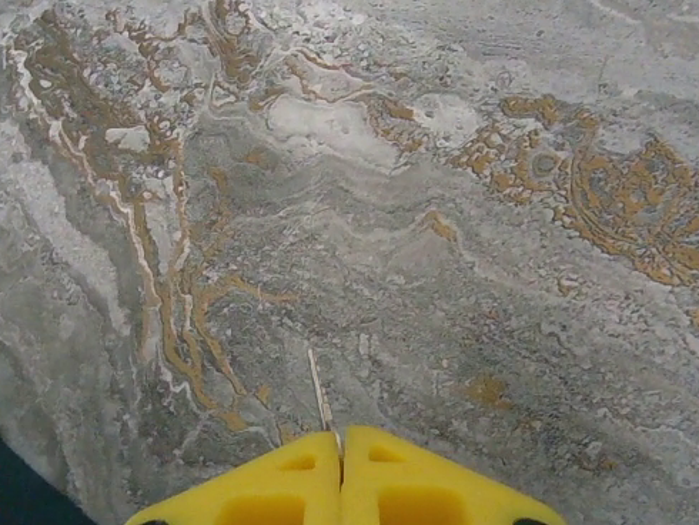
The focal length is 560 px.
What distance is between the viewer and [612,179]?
12.5 cm

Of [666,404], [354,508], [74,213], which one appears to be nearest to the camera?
[354,508]

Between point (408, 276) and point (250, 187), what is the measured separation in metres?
0.050

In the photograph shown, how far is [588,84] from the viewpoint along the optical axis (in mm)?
129

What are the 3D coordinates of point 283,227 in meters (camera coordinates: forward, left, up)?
(0.145, 0.017, 0.009)

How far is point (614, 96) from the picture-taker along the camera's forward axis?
0.127 metres

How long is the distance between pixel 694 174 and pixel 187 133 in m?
0.128

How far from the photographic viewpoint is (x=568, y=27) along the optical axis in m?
0.133

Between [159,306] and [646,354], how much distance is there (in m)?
0.119

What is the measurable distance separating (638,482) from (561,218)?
0.057m

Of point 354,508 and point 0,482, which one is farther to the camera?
point 0,482

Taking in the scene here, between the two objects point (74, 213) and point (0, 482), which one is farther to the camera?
point (74, 213)

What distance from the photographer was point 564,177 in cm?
12.8

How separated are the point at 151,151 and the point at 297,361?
76mm

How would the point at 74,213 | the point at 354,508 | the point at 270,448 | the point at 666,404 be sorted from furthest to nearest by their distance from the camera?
1. the point at 74,213
2. the point at 270,448
3. the point at 666,404
4. the point at 354,508

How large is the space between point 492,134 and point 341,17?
5.4cm

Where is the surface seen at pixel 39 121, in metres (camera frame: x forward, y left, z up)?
(0.174, 0.100, 0.045)

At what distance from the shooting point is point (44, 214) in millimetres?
168

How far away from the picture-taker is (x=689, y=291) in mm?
117

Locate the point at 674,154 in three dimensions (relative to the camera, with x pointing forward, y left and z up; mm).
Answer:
(122, -71, 24)

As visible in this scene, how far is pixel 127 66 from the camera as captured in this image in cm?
16.8

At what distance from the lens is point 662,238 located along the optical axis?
120mm
